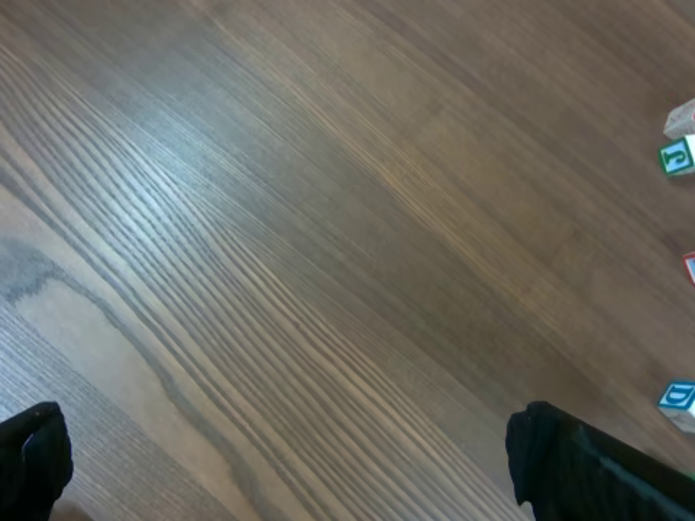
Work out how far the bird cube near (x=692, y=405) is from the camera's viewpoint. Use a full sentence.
The range from the camera to the bird cube near (x=692, y=405) is 36.9 centimetres.
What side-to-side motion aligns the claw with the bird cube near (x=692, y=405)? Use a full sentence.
Measured sideways from the fingers, the position of the bird cube near (x=692, y=405) is 31.6 centimetres right.
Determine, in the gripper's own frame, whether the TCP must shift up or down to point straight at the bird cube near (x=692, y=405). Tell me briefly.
Shift down.
